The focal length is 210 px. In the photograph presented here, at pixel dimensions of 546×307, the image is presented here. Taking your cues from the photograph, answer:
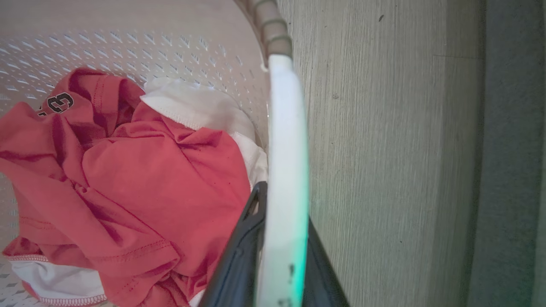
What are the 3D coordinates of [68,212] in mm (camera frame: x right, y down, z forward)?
(-145, 43, 145)

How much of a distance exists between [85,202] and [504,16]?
0.335 meters

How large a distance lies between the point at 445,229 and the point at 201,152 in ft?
0.784

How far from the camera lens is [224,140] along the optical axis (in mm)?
179

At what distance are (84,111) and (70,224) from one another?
9.3 cm

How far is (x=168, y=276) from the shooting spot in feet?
0.538

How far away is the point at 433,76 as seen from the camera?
204 mm

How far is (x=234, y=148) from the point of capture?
6.97 inches

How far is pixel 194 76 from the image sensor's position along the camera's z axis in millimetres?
173

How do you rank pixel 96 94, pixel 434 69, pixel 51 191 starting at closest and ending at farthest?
pixel 51 191 → pixel 96 94 → pixel 434 69

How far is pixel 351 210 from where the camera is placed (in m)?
0.210

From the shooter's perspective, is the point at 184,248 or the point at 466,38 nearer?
the point at 184,248

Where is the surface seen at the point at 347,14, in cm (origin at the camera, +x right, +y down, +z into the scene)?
(7.9, -14.4, 21.8)

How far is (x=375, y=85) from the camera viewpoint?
0.212 metres

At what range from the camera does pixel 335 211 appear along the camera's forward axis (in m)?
0.212

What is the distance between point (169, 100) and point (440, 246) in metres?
0.280

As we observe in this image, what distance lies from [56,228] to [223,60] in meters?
0.170

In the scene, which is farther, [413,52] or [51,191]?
[413,52]

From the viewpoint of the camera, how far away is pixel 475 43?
198 mm

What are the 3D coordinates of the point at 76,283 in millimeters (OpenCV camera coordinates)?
(-176, 118, 179)

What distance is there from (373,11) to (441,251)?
0.819 feet

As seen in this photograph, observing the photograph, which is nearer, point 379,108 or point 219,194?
point 219,194

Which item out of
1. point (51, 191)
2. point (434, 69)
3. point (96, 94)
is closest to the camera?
point (51, 191)
